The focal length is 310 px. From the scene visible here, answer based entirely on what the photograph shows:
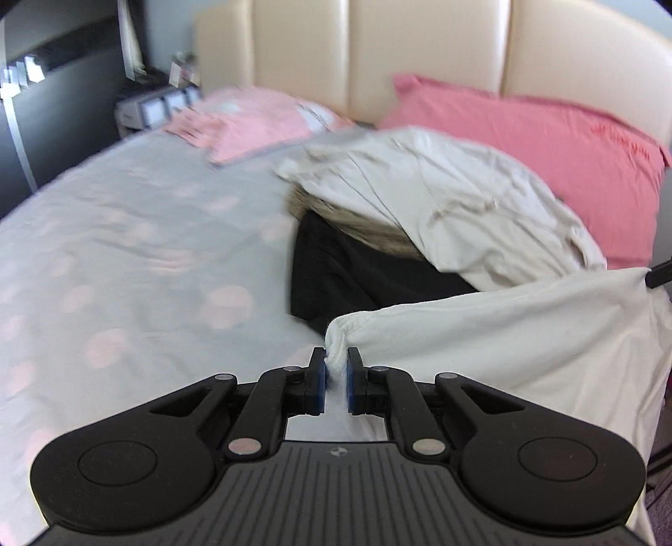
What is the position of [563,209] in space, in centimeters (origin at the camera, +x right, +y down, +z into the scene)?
(36.7, -11.7, 40.8)

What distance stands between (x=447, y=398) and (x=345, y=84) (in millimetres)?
1007

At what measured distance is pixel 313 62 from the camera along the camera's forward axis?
0.854m

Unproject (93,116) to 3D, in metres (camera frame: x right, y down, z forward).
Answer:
(-1.619, -1.088, 1.374)

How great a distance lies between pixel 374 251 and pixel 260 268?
15.9cm

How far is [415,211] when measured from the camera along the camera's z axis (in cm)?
43.7

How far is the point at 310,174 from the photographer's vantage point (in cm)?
55.7

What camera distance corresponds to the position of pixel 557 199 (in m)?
0.425

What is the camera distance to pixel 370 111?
86.1 cm

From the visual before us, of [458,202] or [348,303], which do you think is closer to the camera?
[348,303]

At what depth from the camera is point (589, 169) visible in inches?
16.01

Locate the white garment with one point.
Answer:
[504, 335]

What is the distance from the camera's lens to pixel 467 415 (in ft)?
0.230

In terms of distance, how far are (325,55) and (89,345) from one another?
98.9cm

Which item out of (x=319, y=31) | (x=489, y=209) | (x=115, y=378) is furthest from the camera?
(x=319, y=31)

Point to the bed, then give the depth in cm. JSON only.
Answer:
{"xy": [125, 252], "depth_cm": 46.7}

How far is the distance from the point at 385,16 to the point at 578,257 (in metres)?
0.773

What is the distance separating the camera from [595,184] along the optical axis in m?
0.400

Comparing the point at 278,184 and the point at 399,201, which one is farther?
the point at 278,184
